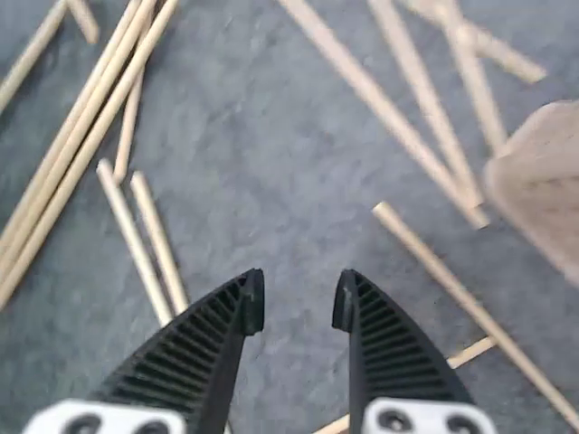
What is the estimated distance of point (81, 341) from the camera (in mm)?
210

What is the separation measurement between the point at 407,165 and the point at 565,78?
4.22 inches

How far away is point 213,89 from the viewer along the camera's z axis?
0.715 ft

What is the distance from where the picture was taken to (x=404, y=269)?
223mm

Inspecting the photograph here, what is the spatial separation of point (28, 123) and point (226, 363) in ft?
0.61

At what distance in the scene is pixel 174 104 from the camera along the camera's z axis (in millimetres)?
216

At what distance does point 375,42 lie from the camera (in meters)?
0.23

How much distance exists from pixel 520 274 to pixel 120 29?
25.0 centimetres

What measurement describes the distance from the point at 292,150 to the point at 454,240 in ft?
0.33

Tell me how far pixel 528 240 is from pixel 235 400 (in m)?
0.18

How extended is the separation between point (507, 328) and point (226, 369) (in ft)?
0.61

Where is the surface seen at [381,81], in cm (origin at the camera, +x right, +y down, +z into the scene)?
(4.6, -7.5, 22.6)

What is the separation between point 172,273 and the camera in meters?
0.21

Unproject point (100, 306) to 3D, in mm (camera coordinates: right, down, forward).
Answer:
(-102, 46, 211)

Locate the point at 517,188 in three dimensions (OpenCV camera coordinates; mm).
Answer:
(110, -14, 205)

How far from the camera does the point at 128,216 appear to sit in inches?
8.26

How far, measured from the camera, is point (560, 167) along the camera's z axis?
0.17m

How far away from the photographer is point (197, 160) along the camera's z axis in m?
0.22
